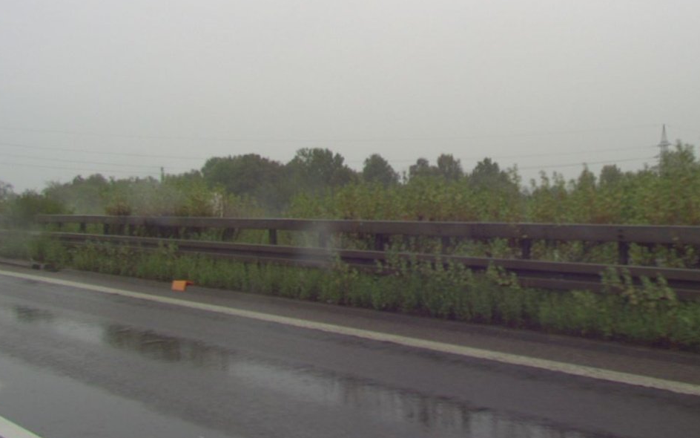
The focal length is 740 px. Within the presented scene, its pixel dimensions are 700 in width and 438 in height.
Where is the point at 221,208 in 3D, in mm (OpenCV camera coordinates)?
(-2365, -213, 14438)

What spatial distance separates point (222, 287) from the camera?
1305 cm

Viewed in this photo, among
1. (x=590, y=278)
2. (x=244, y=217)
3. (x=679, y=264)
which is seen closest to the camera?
(x=590, y=278)

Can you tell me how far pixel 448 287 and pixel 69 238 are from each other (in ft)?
39.1

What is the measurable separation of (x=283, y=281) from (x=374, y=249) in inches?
64.7

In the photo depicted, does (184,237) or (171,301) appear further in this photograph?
(184,237)

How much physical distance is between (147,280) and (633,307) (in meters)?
10.1

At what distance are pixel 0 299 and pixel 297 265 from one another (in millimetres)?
5013

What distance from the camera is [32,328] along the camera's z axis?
21.2 metres

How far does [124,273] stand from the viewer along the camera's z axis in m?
15.4

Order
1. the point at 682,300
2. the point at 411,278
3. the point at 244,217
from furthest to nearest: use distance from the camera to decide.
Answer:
the point at 244,217
the point at 411,278
the point at 682,300

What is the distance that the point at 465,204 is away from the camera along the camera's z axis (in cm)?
1187

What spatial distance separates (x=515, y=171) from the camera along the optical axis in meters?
8.92

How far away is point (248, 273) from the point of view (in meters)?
12.4

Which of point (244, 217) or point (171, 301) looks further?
point (244, 217)

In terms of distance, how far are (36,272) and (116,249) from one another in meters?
2.44

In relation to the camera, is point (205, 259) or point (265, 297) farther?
point (205, 259)

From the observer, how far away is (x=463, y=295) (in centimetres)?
870

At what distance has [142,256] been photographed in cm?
1544

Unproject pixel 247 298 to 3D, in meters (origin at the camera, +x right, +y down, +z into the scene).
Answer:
(-1.52, 1.18, 11.68)

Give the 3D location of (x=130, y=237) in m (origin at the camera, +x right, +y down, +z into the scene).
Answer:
(-4.78, 0.39, 17.27)

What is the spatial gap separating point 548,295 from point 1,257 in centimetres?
1736

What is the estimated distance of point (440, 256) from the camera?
9.54 m
